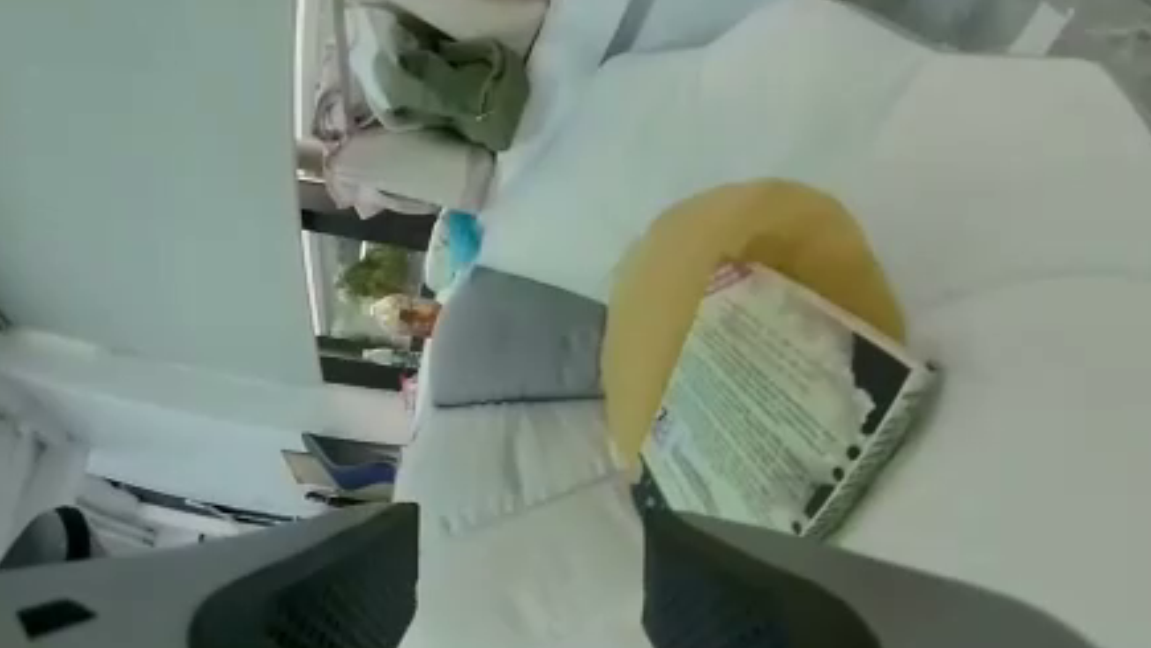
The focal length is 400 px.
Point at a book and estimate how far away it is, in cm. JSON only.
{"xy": [773, 405], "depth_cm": 21.5}
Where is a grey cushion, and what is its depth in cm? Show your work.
Position in the image: (519, 339)
Edge pixels: (517, 276), (517, 403)
Size in pixels = 403 - 276 = 127 px
Real size: about 19.5 cm
Distance = focal length * real size / size in pixels = 400 * 19.5 / 127 = 61.4 cm
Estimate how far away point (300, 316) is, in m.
1.18
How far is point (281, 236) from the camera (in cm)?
91.6
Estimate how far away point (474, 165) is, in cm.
58.4
